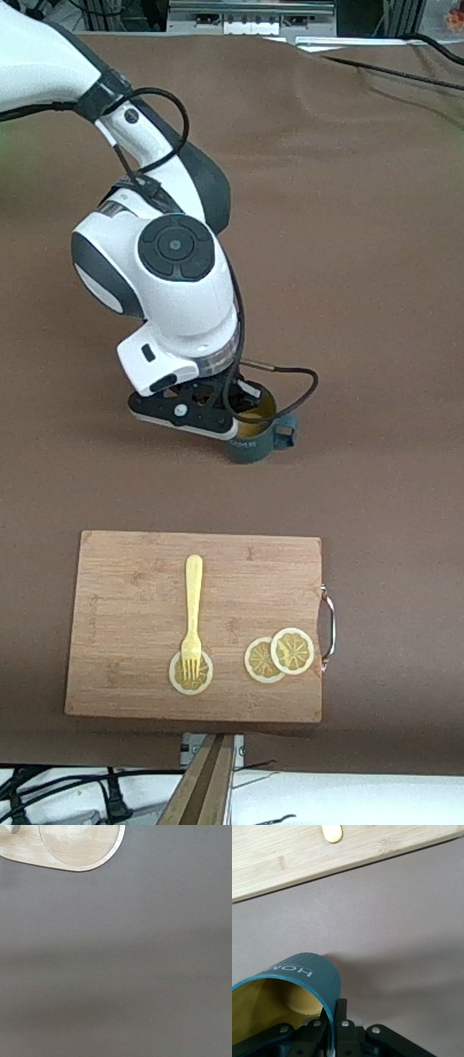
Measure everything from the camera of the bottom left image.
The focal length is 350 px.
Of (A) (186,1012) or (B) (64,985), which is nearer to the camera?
(B) (64,985)

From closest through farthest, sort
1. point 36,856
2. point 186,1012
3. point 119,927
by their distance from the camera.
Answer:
1. point 36,856
2. point 119,927
3. point 186,1012

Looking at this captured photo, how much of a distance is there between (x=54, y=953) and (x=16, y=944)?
6.3 cm

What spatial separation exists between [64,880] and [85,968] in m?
0.14

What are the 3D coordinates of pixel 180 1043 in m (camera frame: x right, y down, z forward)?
(0.113, 0.180, 0.623)

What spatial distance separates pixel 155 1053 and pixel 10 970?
0.29m

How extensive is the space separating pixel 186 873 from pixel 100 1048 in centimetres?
32.2

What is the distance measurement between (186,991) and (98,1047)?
179 mm

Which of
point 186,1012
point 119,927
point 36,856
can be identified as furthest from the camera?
point 186,1012

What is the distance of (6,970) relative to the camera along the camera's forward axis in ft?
1.83

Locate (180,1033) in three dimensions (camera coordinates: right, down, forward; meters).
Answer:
(0.111, 0.162, 0.619)

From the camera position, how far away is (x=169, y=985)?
23.69 inches

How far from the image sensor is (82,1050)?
1.973 feet

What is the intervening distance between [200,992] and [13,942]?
324 millimetres

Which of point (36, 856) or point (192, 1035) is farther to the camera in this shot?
point (192, 1035)

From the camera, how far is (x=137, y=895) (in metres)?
0.57

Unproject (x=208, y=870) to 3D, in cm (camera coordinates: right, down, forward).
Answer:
(14.0, -10.6, 57.9)

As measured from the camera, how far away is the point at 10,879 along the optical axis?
538mm

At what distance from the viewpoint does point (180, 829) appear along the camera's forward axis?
0.56 meters

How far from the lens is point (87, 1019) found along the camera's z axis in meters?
0.59

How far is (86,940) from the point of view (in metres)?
0.57

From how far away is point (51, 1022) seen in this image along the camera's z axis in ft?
1.92

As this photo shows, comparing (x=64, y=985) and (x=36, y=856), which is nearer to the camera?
(x=36, y=856)
